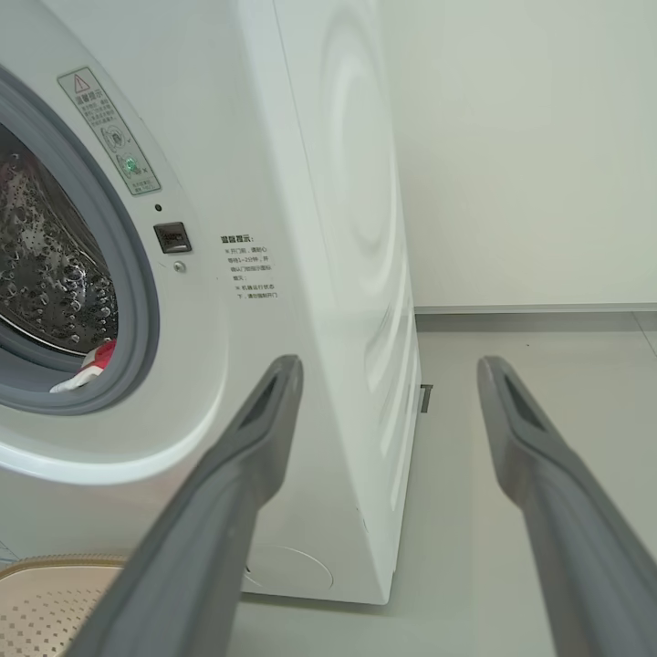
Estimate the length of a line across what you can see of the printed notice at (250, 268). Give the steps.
True span ≈ 4.2 cm
Opposite edges: (242, 234), (258, 299)
Span in pixels = √((258 − 242)² + (299 − 234)²) = 67 px
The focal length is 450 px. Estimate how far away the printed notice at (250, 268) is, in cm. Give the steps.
Distance from the camera = focal length × true span ÷ span in pixels = 450 × 4.2 ÷ 67 = 28.2 cm
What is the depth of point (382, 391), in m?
0.515
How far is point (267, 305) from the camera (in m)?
0.306
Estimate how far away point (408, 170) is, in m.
0.822
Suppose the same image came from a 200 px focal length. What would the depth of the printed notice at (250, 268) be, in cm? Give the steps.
Distance from the camera = focal length × true span ÷ span in pixels = 200 × 4.2 ÷ 67 = 12.5 cm
